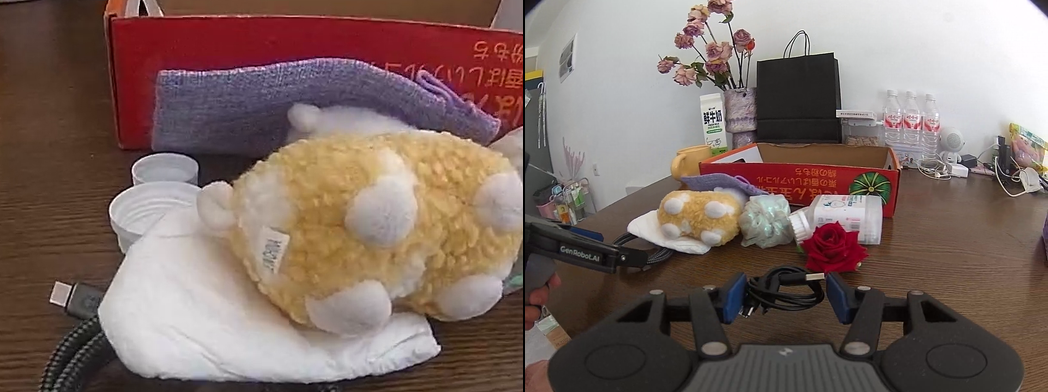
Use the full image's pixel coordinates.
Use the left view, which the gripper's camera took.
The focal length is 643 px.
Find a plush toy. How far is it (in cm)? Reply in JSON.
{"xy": [386, 231], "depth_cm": 15.9}
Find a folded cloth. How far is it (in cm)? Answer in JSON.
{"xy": [223, 317], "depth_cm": 16.9}
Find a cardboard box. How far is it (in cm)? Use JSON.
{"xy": [352, 43], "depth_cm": 28.1}
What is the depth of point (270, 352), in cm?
16.7
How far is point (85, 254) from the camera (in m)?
0.25
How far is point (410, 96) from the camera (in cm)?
22.9
